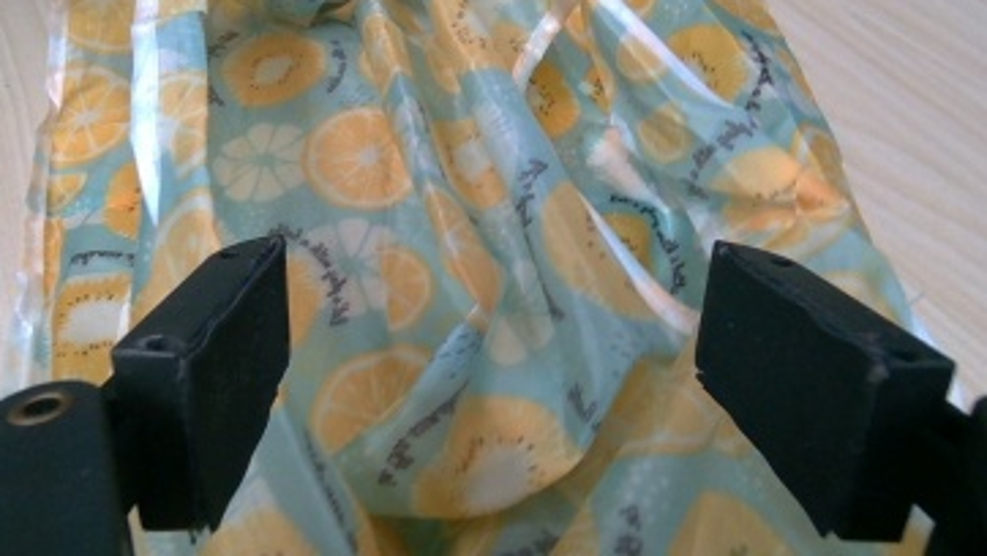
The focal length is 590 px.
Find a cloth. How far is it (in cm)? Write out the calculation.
Pixel: (473, 91)
Endpoints: (31, 227), (862, 227)
Apparent span = 862 - 31 = 831 px
Real span ≈ 28.1 cm
Depth = focal length · real span / apparent span = 590 · 28.1 / 831 = 20.0 cm
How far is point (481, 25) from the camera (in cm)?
21.3
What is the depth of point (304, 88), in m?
0.265
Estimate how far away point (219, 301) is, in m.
0.074
